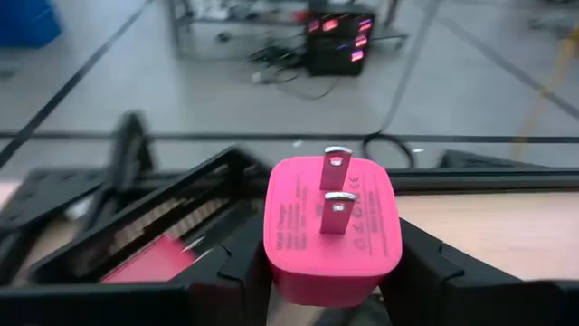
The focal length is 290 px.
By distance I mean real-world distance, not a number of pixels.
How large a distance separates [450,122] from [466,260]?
218.7 centimetres

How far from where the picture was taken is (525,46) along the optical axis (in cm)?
320.2

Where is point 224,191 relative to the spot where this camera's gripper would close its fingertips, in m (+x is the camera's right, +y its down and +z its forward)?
(-0.066, 0.002, 0.135)

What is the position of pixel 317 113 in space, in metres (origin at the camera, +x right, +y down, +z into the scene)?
(0.170, -0.339, 1.906)

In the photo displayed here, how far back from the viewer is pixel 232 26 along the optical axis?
288.3 cm

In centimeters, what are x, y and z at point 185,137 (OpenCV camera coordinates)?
(-59.5, -16.0, 162.9)

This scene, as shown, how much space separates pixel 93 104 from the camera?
5.821 feet

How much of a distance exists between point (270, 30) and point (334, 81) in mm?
1042

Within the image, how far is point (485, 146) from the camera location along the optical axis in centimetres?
180.6

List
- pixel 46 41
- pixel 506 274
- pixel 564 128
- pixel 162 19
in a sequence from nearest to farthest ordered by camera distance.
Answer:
1. pixel 506 274
2. pixel 564 128
3. pixel 46 41
4. pixel 162 19

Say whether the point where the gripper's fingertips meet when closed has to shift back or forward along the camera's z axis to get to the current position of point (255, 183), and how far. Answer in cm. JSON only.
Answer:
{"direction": "forward", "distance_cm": 13.3}

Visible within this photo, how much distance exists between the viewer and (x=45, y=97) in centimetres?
178.5

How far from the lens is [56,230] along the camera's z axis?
0.225 m

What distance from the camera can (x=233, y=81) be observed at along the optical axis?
6.977ft

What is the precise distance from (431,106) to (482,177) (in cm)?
202.4

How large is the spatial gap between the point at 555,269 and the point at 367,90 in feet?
6.859

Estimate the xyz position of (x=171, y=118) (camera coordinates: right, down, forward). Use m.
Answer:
(-0.720, -0.285, 1.747)

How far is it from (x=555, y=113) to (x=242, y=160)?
112.08 inches

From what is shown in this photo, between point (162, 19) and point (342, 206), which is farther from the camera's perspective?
point (162, 19)

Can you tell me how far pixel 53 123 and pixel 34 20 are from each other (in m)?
1.157

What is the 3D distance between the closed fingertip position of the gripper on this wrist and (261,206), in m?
0.143

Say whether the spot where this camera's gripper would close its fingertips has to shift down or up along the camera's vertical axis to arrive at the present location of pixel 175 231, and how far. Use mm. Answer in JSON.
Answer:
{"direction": "down", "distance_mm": 30}

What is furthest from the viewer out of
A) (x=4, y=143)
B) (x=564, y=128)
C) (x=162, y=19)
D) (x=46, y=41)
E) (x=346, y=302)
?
(x=162, y=19)

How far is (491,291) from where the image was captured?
4.6 centimetres

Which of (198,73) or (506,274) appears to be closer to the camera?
(506,274)

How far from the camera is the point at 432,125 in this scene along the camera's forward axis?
192.2 centimetres

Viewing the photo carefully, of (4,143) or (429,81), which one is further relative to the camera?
(429,81)
